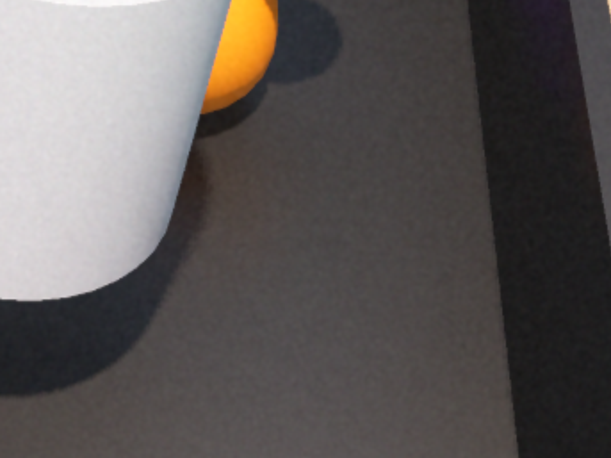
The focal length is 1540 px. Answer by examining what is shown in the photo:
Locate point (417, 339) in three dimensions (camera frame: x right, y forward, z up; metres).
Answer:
(0.033, 0.466, -0.033)

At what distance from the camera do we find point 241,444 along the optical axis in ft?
1.450

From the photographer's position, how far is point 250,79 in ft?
1.594

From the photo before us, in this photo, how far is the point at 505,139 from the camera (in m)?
0.473

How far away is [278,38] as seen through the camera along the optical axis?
53.5 cm

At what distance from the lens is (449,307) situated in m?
0.473

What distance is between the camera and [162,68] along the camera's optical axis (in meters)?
0.348

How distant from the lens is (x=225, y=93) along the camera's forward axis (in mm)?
483

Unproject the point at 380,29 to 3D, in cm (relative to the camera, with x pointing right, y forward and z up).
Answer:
(2.6, 54.0, 7.0)

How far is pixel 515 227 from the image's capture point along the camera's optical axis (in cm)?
45.4

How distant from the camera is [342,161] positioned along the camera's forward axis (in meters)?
0.505
